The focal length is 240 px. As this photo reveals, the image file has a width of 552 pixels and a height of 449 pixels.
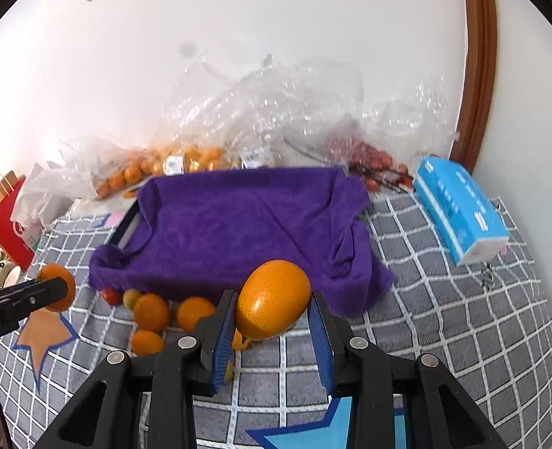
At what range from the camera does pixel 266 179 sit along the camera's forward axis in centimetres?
36.4

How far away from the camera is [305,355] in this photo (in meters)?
0.194

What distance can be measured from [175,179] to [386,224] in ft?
1.101

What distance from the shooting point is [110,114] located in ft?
1.434

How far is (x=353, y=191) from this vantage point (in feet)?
1.014

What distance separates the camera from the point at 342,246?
25.4cm

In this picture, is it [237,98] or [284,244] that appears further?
[237,98]

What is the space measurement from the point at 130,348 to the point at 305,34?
55.0cm

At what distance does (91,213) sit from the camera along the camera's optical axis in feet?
1.291

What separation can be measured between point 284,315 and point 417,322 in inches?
6.95

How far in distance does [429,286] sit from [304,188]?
22.1cm

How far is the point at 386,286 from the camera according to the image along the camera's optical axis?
226 millimetres

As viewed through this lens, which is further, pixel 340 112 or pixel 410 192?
pixel 410 192

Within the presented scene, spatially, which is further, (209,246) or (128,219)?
(128,219)

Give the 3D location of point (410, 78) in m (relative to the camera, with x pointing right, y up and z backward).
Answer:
(0.278, 0.306, -0.377)

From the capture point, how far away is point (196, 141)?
423 millimetres

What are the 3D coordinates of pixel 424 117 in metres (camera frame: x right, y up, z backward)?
(0.265, 0.194, -0.342)
